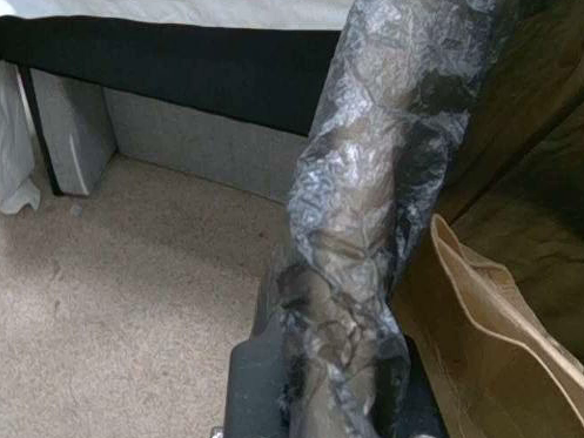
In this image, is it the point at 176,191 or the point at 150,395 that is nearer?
the point at 150,395

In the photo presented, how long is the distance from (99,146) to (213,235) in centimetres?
22.3

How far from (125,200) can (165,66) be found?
28.4cm

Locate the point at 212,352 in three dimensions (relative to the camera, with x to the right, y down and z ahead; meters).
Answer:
(-0.103, 0.130, 0.726)

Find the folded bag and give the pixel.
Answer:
(347, 368)

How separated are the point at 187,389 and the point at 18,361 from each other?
8.90 inches

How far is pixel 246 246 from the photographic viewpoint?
84.6 centimetres

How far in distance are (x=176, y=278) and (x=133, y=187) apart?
7.28 inches

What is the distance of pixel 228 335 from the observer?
0.745 metres

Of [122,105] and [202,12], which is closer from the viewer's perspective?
[202,12]

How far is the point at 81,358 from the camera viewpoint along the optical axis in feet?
2.355

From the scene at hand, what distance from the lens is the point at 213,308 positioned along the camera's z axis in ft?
2.539

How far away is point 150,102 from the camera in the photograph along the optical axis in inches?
34.71

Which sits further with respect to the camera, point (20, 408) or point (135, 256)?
point (135, 256)

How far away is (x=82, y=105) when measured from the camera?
0.850 meters

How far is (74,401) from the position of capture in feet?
2.225

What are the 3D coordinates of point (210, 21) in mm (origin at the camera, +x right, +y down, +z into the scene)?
(-82, -147, 582)

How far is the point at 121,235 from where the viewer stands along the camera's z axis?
85.6cm
